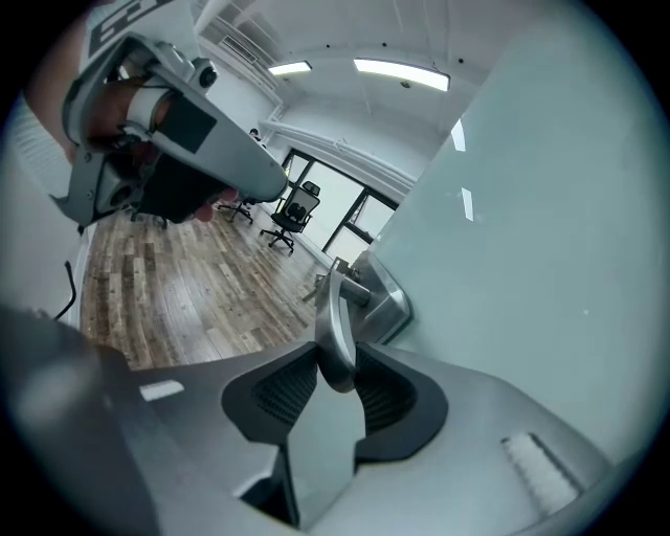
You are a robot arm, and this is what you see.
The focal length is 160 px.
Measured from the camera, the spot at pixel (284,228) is 92.8 in away.
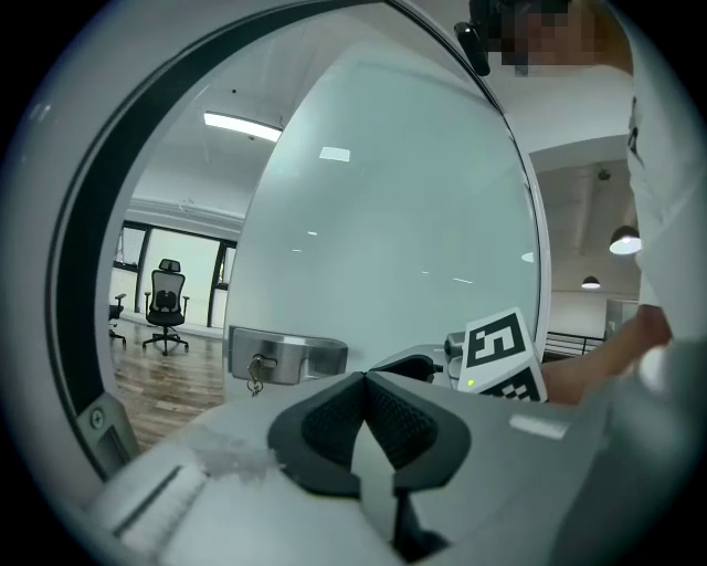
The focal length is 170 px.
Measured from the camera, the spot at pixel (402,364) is 8.3 in away.
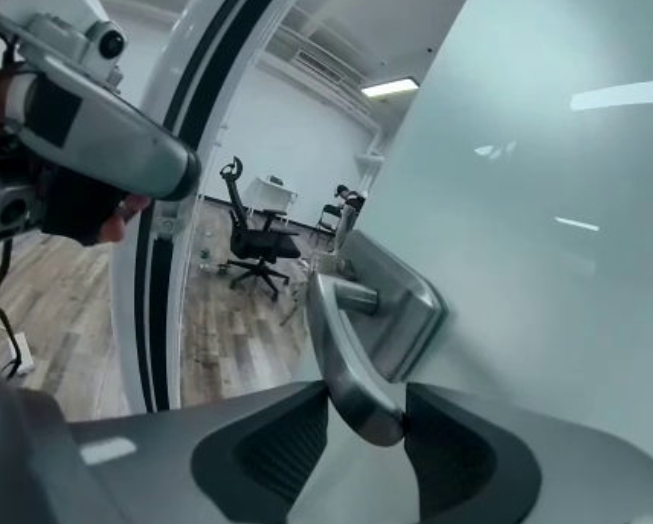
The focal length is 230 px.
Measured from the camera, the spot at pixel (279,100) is 148.2 in away.
